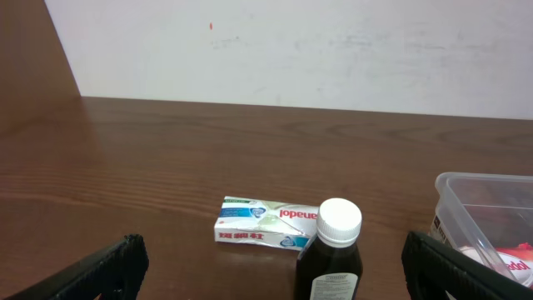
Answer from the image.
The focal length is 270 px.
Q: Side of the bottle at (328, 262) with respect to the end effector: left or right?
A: right
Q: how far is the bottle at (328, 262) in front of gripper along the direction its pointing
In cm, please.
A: 6.7
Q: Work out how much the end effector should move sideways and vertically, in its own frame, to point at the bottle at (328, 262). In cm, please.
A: right by 4.3 / down by 8.4
